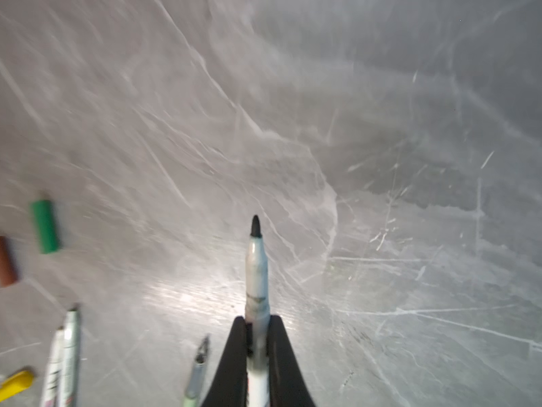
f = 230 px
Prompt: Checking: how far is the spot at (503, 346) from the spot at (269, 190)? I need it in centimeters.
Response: approximately 19.6 centimetres

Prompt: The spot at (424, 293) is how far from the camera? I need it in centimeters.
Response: approximately 17.2 centimetres

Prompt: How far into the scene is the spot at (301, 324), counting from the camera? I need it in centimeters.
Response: approximately 18.1 centimetres

